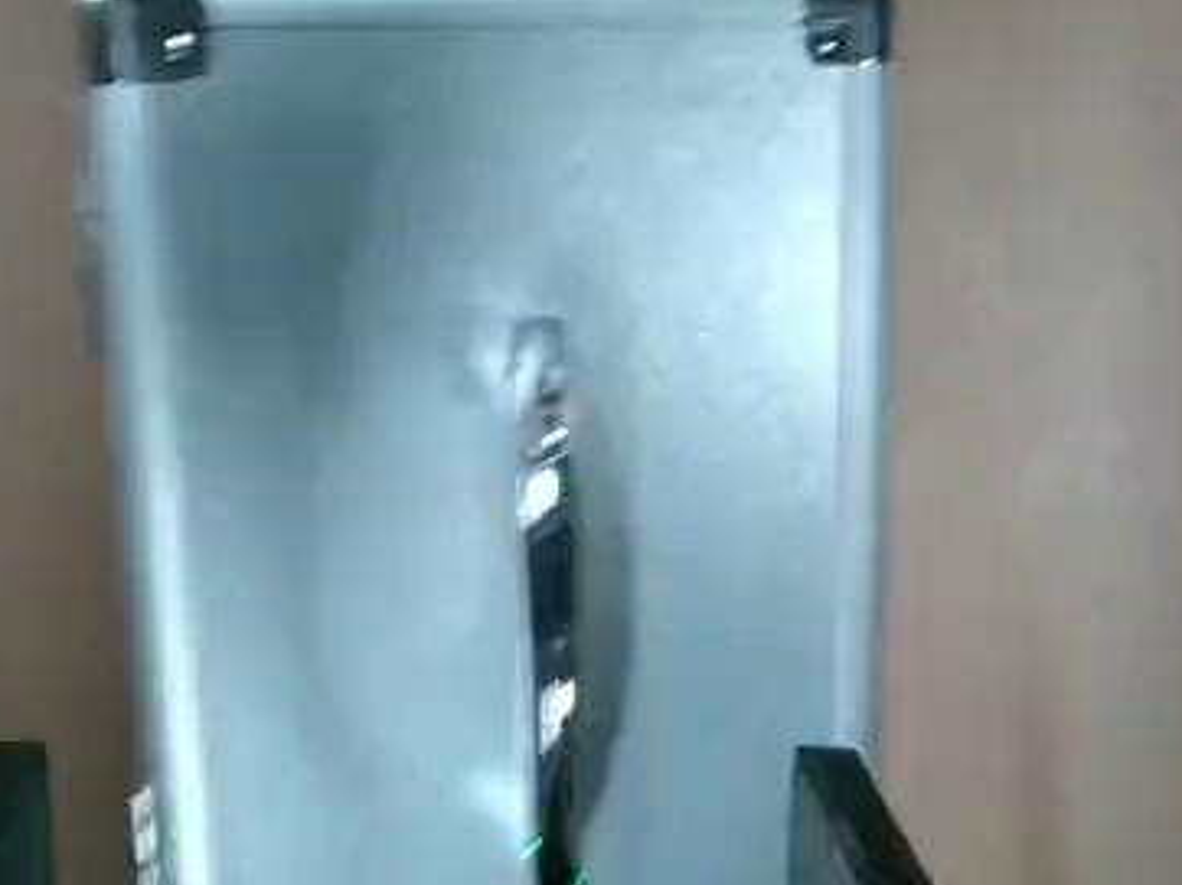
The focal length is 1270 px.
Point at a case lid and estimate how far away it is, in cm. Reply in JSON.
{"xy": [360, 533], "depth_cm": 24.2}
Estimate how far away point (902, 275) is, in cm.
43.6
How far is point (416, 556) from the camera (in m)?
0.245
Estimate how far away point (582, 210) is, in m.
0.243
